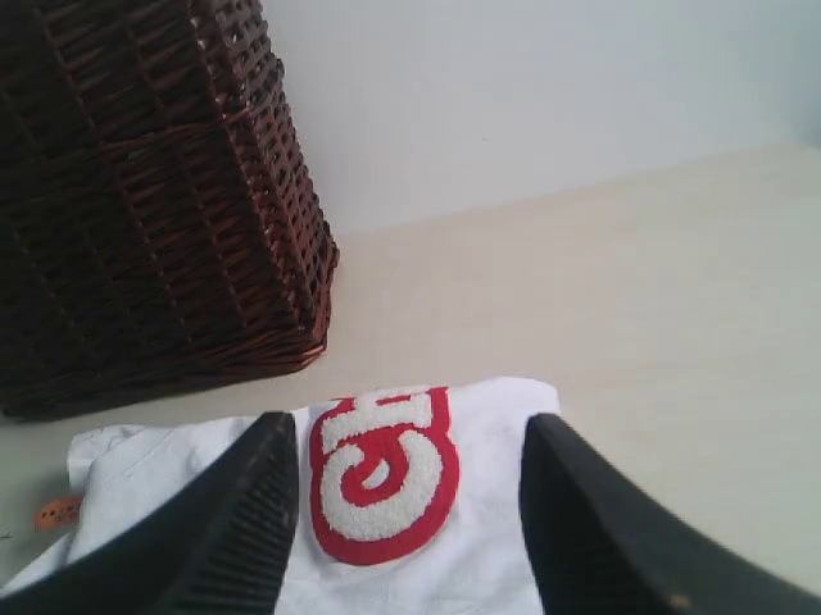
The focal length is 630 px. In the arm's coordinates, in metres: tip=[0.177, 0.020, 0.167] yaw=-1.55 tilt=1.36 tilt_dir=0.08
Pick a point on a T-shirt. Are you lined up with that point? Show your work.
T-shirt: pixel (494, 514)
Going straight down, the gripper lands: below the picture
Error right in the picture ≈ 0.004 m
Error up in the picture ≈ 0.114 m
Picture right, in the arm's axes = (cos(yaw), sin(yaw)) = (cos(-1.55), sin(-1.55)) = (0.021, -1.000)
Picture up, in the arm's axes = (-sin(yaw), cos(yaw)) = (1.000, 0.021)
Move = error right * picture right + error up * picture up = 0.004 * (0.021, -1.000) + 0.114 * (1.000, 0.021) = (0.114, -0.002) m
Goal = tip + move = (0.177, 0.020) + (0.114, -0.002) = (0.291, 0.018) m
Length of the move = sqrt(0.114^2 + (-0.002)^2) = 0.114 m
Lined up (within 0.02 m)? 0.114 >= 0.02, so no
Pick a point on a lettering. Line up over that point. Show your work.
Lettering: pixel (382, 475)
Going straight down, the gripper lands: below the picture
Error right in the picture ≈ -0.050 m
Error up in the picture ≈ 0.140 m
Picture right, in the arm's axes = (cos(yaw), sin(yaw)) = (cos(-1.55), sin(-1.55)) = (0.021, -1.000)
Picture up, in the arm's axes = (-sin(yaw), cos(yaw)) = (1.000, 0.021)
Move = error right * picture right + error up * picture up = -0.050 * (0.021, -1.000) + 0.140 * (1.000, 0.021) = (0.139, 0.053) m
Goal = tip + move = (0.177, 0.020) + (0.139, 0.053) = (0.316, 0.073) m
Length of the move = sqrt(0.139^2 + 0.053^2) = 0.149 m
Lined up before the move (within 0.02 m)? 0.149 >= 0.02, so no
